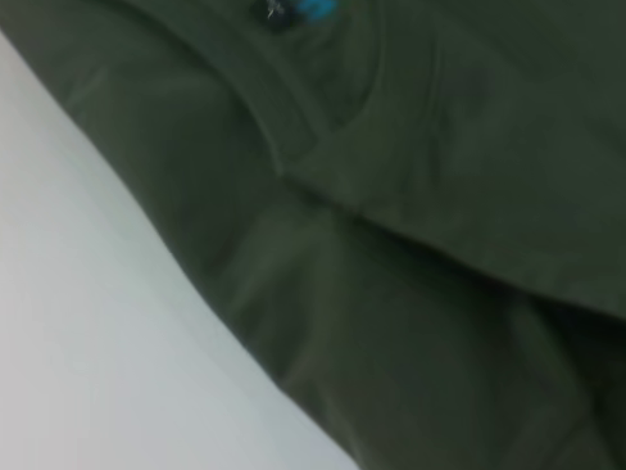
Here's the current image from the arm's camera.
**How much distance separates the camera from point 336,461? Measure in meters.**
~0.250 m

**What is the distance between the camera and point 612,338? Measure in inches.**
~10.4 in

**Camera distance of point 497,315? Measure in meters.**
~0.268 m

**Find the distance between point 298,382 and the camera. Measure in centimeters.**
~25.8 cm

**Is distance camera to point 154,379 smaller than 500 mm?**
yes

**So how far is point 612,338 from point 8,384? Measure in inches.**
~8.0 in

